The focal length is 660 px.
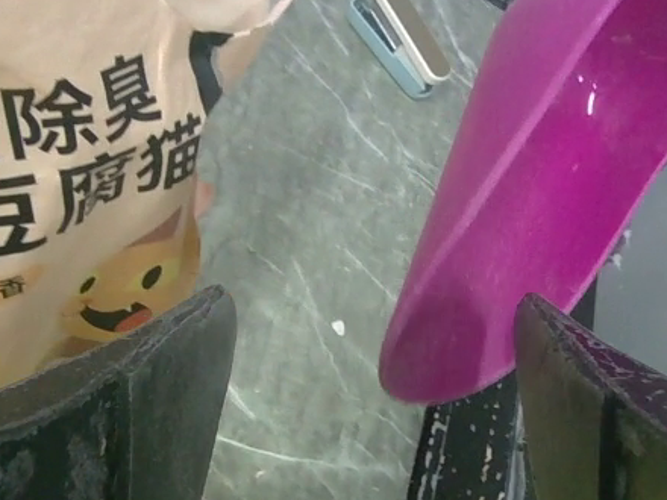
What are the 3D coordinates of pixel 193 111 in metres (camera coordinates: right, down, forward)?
(-0.048, -0.048, 0.230)

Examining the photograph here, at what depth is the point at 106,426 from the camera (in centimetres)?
8.8

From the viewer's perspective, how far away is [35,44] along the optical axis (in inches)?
6.82

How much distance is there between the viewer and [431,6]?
628 mm

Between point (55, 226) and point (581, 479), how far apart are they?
17.2cm

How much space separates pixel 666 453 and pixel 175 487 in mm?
81

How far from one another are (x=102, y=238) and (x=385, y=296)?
24.9cm

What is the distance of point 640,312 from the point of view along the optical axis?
21.45 inches

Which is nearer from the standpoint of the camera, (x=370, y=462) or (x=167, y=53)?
(x=167, y=53)

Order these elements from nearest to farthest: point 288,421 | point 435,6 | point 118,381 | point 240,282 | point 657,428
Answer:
1. point 657,428
2. point 118,381
3. point 288,421
4. point 240,282
5. point 435,6

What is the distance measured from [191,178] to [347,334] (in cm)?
20.7

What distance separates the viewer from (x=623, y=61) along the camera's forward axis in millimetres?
155

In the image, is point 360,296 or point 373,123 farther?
point 373,123

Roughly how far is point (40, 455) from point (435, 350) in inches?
3.47

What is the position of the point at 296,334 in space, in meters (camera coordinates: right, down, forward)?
(-0.022, 0.052, 0.414)

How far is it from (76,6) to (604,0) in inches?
5.32

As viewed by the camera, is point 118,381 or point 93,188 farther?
point 93,188

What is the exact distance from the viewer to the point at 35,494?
2.83 inches

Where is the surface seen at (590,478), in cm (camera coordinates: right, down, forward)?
(3.5, 3.1, 8.6)

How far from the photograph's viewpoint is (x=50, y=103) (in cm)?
18.4

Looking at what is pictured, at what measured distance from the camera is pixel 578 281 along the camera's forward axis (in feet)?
0.522

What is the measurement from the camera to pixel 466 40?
0.626 m

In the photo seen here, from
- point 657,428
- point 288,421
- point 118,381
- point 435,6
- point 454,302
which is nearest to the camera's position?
point 657,428
